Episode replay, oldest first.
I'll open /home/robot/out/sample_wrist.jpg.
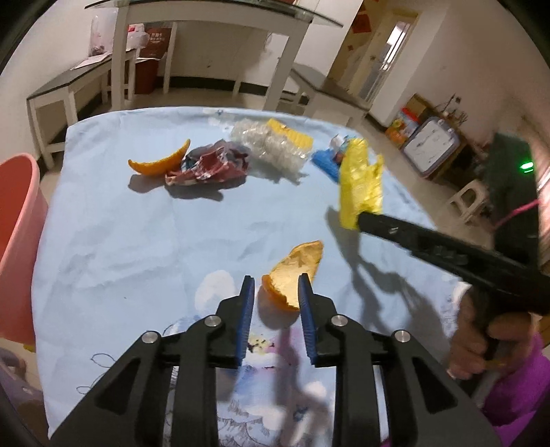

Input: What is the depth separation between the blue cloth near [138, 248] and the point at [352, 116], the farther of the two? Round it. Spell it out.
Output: seventy-seven centimetres
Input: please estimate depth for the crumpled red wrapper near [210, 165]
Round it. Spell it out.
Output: nineteen centimetres
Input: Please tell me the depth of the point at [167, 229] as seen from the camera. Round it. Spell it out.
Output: sixteen centimetres
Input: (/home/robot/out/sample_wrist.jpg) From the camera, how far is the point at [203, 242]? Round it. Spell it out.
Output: seventeen centimetres
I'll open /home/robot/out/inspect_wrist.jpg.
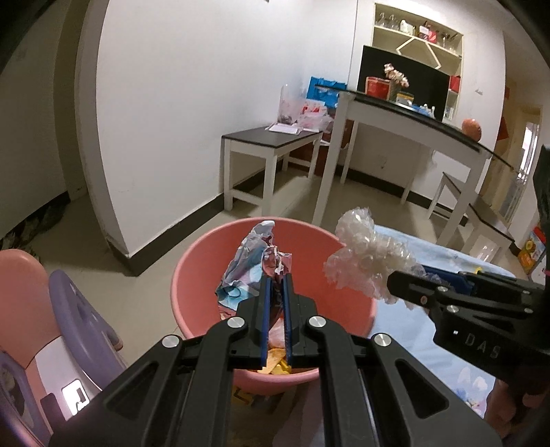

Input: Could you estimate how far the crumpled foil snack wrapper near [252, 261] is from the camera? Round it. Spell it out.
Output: fourteen centimetres
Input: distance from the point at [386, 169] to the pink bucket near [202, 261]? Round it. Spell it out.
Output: one hundred ninety-two centimetres
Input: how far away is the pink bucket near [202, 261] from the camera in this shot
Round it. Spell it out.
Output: twenty-five centimetres
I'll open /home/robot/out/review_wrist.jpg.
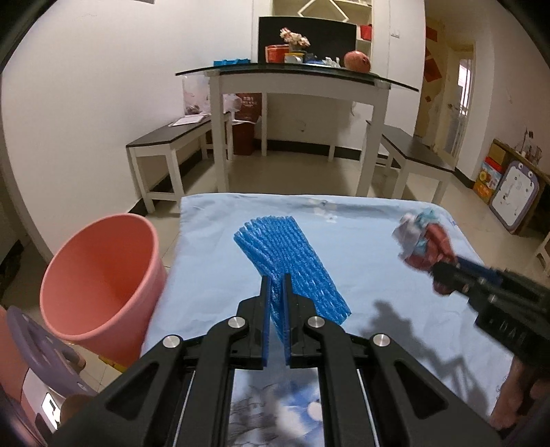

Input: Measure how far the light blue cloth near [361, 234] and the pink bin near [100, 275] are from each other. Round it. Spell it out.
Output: forty-six centimetres
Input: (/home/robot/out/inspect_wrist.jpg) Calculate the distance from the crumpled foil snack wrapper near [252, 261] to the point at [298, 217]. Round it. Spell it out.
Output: one hundred seventeen centimetres
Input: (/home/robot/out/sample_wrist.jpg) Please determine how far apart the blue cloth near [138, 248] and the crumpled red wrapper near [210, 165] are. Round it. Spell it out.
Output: ten centimetres
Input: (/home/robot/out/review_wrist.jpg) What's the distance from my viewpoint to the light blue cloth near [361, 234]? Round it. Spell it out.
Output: thirty-one centimetres
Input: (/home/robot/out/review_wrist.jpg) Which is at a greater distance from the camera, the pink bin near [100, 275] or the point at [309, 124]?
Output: the point at [309, 124]
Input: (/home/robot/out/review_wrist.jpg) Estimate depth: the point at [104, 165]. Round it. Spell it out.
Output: seventy-three centimetres
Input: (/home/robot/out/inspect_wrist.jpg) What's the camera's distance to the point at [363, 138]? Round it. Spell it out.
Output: one hundred sixty-six centimetres
